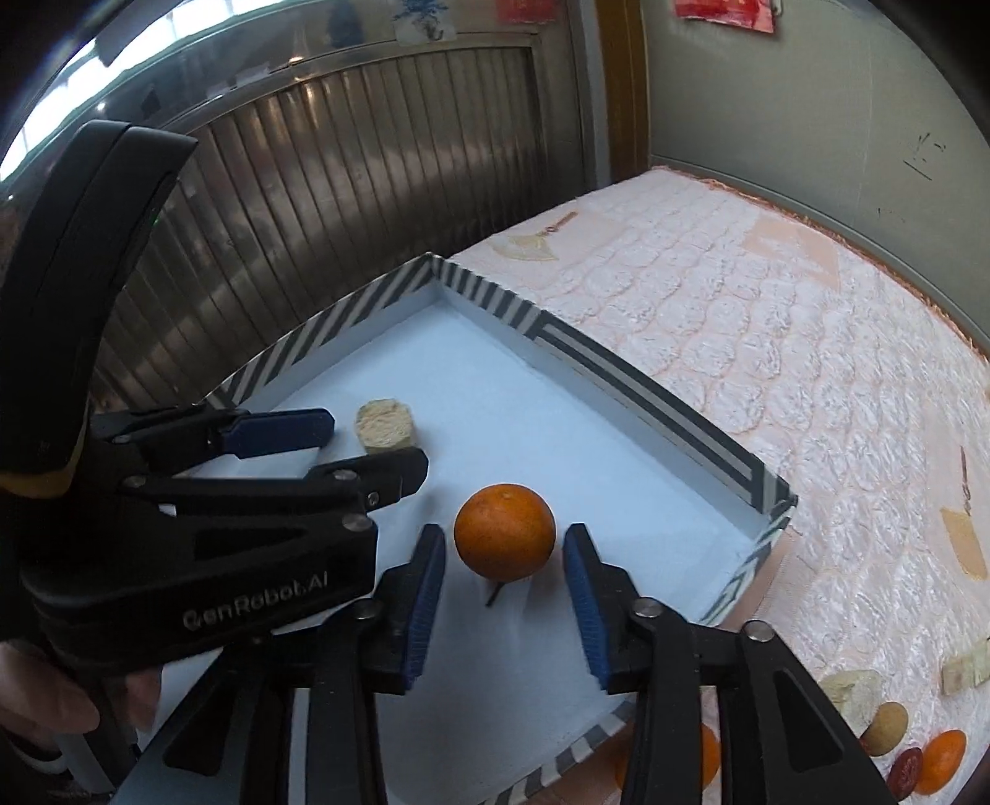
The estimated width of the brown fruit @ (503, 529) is 3.1cm.
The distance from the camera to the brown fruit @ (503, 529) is 11.0cm.
